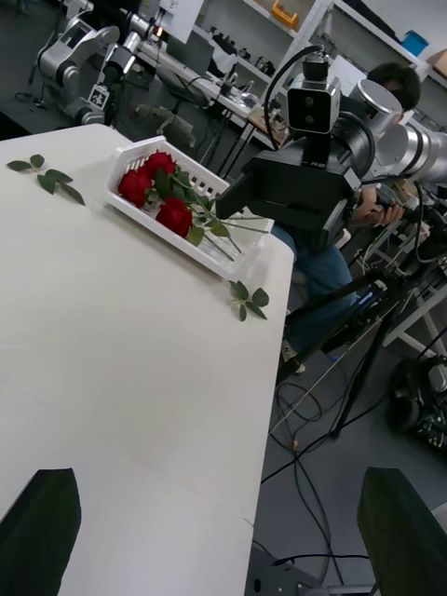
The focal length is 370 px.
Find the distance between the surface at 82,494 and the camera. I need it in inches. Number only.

14.9

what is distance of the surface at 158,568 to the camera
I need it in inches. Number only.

14.5

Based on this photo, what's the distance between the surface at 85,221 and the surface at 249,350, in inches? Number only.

16.1

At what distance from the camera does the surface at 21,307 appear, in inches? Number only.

19.8

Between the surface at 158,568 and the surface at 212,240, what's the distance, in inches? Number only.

27.7

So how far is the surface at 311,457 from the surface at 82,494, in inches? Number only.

58.4

